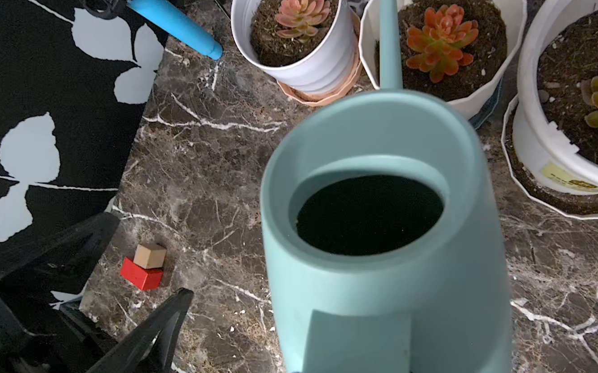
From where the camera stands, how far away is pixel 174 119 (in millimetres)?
566

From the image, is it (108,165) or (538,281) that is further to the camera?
(108,165)

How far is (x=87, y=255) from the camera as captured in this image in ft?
0.964

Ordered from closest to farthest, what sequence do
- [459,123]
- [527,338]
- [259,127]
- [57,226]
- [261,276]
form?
[459,123], [527,338], [261,276], [259,127], [57,226]

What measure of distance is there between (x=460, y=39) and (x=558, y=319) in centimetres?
28.7

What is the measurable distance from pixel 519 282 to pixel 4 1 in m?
0.721

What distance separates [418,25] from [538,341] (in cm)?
33.4

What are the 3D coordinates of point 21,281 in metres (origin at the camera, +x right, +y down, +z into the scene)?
(-0.202, 0.068, 0.257)

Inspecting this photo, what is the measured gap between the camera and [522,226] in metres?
0.301

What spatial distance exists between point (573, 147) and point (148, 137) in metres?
0.604

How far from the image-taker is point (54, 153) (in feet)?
1.860

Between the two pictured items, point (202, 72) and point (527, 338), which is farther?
point (202, 72)

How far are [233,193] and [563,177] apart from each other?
1.365 ft

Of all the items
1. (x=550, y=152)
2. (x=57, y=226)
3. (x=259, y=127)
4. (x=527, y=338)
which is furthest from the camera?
(x=57, y=226)

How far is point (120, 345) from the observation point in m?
0.217

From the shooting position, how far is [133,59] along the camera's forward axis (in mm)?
619

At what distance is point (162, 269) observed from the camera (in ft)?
1.755

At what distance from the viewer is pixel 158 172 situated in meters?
0.568

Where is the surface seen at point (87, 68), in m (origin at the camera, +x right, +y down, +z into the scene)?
(-0.335, -0.176, 0.569)

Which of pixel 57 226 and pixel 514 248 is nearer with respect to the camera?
pixel 514 248

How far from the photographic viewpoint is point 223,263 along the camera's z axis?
48.1 centimetres

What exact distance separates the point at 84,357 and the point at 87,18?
500 mm

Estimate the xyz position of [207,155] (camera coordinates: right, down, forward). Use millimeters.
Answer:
(-141, -44, 523)
